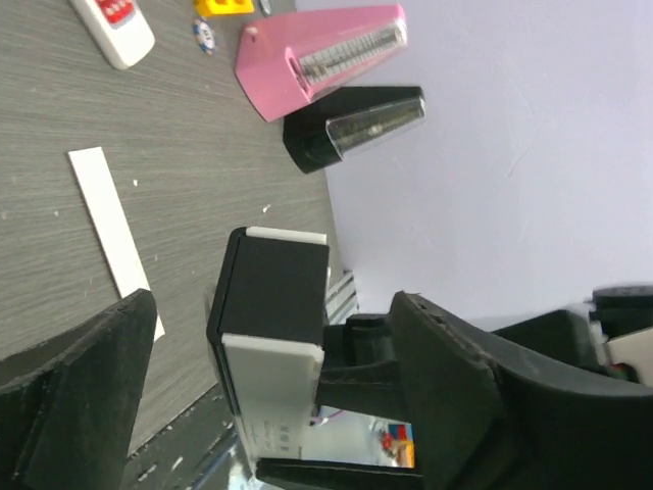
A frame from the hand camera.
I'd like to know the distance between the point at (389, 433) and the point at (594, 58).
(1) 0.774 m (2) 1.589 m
(1)
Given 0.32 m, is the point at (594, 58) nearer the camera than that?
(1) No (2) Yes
(1)
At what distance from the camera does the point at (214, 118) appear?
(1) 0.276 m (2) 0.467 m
(2)
